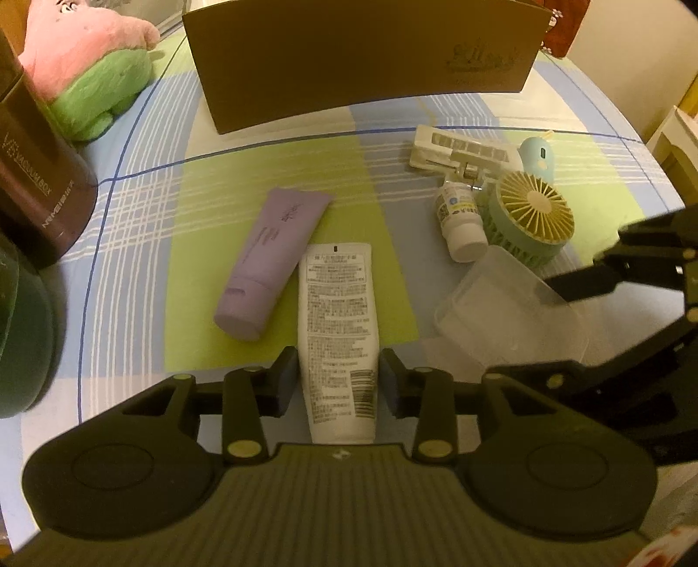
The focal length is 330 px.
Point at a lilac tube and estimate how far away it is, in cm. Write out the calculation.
Location: (273, 265)
Endpoints: (243, 247), (292, 272)
Size in pixels = sqrt((292 - 243)^2 + (272 - 247)^2) = 55 px
Actual size ≈ 3.2 cm
Depth = focal length * actual size / size in pixels = 330 * 3.2 / 55 = 19.2 cm
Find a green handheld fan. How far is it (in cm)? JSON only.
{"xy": [530, 217], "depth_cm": 17.7}
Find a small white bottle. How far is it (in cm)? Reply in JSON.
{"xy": [461, 217], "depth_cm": 18.7}
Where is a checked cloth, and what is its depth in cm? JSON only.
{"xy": [144, 244], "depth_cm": 20.5}
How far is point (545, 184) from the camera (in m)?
0.193
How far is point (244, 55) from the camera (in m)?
0.190
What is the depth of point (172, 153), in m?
0.244
